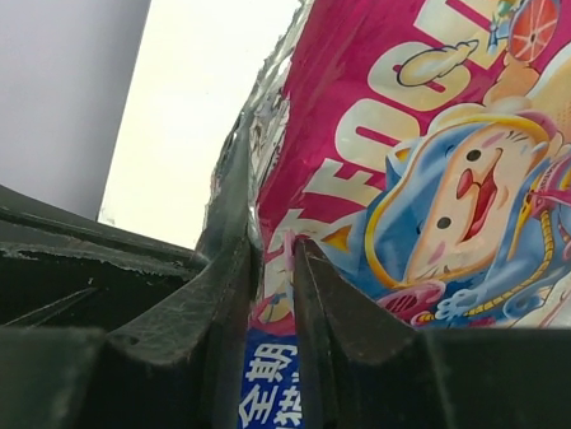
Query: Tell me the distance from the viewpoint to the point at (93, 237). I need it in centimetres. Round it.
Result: 14 cm
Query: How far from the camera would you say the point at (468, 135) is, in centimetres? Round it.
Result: 17 cm
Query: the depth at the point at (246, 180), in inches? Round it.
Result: 5 in
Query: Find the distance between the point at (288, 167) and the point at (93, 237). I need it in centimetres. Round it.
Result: 6 cm
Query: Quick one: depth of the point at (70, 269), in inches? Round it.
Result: 5 in
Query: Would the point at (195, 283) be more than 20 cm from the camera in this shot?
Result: no
